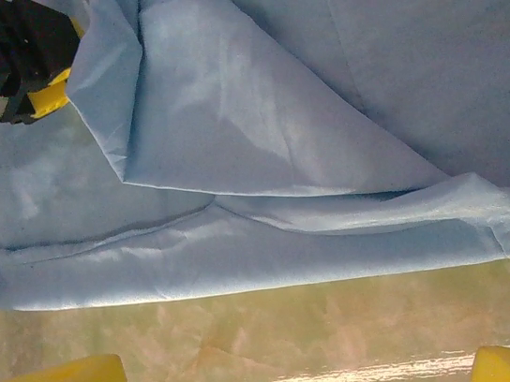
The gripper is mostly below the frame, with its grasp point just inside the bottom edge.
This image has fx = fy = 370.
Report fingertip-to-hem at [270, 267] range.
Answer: Distance from the claw tips to the hem at [270, 267] is estimated at 17.6 cm.
